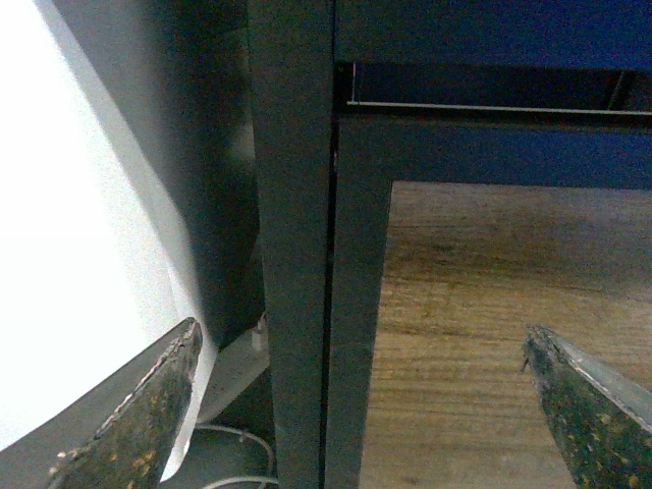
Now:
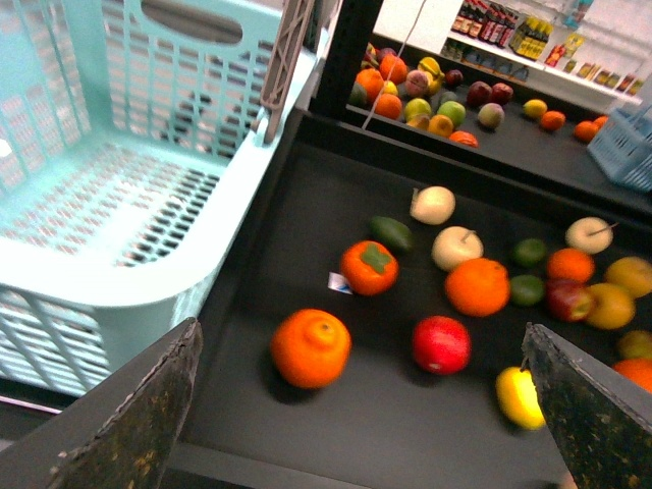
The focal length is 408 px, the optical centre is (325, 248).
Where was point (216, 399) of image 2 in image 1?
out of view
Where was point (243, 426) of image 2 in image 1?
out of view
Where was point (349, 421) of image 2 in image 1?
out of view
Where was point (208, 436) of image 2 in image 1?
out of view
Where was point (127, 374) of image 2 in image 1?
on the gripper
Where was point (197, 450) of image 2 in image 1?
out of view
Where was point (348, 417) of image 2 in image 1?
out of view
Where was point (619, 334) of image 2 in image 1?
out of view
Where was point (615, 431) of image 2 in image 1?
on the gripper
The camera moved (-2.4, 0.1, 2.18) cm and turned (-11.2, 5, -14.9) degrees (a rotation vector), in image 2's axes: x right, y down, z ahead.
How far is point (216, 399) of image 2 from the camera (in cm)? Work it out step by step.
Match in image 1: out of view, so can't triangulate
Estimated depth ≈ 46.0 cm
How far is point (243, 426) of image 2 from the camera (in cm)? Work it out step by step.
Match in image 1: out of view, so can't triangulate
Estimated depth ≈ 44.9 cm
